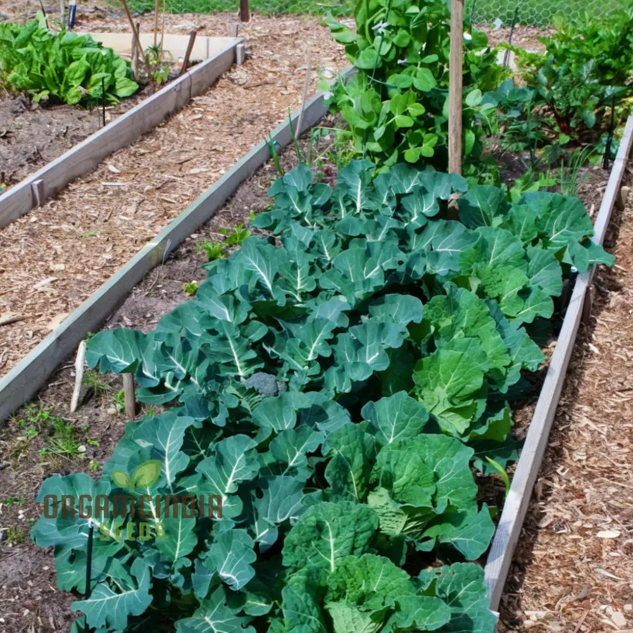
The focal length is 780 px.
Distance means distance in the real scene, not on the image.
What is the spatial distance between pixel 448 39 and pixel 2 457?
302 centimetres

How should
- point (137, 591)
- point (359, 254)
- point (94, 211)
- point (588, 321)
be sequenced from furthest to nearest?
point (94, 211) → point (588, 321) → point (359, 254) → point (137, 591)

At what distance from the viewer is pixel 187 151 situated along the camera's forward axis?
5141 millimetres

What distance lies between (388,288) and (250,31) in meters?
4.80

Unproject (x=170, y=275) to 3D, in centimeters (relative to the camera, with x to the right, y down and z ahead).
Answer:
(-71, -20, 381)

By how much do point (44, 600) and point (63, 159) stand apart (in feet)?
9.68

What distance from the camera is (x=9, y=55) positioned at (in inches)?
219

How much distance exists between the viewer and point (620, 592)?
2.49m

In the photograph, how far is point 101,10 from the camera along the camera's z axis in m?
7.88

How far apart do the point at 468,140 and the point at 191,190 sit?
168 cm

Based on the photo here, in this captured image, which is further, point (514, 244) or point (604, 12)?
point (604, 12)

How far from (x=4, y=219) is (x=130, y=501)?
2.54 m

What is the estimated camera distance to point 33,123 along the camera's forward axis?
5285mm

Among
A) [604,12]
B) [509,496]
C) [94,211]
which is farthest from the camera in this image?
[604,12]

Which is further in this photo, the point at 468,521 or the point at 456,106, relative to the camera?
the point at 456,106

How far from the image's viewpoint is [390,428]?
2.46 meters

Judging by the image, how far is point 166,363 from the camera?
262 centimetres

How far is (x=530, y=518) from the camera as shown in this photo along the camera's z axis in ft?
8.96

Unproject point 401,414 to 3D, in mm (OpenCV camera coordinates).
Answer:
(269, 311, 2461)

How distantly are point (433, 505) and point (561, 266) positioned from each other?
1774 millimetres

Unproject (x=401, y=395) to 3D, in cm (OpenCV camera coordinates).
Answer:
(27, 25, 246)

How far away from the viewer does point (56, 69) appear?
5582 mm
